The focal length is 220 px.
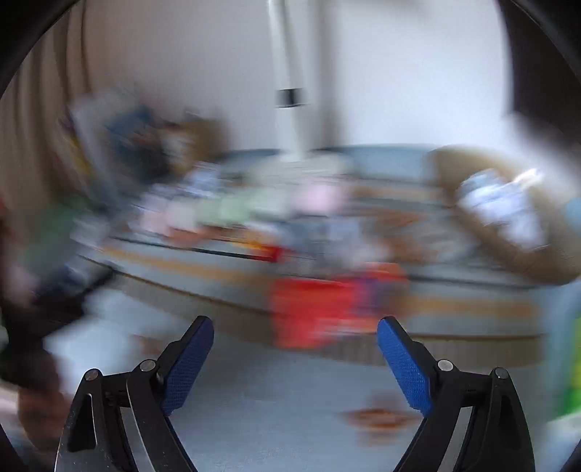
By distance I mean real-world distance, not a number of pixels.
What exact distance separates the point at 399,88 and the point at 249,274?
39.4 cm

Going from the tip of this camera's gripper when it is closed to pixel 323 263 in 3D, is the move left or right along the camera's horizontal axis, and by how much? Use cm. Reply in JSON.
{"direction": "right", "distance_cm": 2.2}

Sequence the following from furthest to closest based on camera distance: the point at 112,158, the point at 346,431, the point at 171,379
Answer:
the point at 112,158 → the point at 346,431 → the point at 171,379

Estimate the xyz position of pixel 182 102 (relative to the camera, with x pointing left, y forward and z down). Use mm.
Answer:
(269, 403, -375)

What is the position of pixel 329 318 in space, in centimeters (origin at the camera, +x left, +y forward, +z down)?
(-2.4, 14.3, 4.1)

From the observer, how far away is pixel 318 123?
0.380 metres

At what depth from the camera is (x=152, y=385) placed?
58mm

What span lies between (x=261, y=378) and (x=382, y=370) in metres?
0.088

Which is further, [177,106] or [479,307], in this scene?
[177,106]

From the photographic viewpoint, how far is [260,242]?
23.8 centimetres

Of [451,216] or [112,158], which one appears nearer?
[451,216]

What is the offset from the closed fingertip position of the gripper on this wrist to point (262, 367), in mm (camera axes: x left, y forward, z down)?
(24, 22, 46)

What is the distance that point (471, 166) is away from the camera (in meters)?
0.240

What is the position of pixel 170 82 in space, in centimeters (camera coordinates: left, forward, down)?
(29.9, 36.4, -42.7)

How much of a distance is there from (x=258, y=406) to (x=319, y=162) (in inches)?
13.99

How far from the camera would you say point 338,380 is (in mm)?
136

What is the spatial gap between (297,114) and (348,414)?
38.1cm

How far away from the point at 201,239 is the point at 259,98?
32.4 centimetres

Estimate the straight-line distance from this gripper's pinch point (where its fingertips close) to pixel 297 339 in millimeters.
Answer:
29

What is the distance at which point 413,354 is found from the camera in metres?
0.074

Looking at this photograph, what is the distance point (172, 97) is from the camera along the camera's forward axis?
392mm

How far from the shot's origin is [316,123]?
380 millimetres

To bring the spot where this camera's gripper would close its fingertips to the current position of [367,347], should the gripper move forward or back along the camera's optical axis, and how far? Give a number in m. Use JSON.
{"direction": "forward", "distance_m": 0.021}

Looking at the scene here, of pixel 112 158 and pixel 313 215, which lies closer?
pixel 313 215

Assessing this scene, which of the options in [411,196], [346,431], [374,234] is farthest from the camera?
[411,196]

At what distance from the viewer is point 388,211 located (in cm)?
26.2

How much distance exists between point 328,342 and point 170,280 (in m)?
0.185
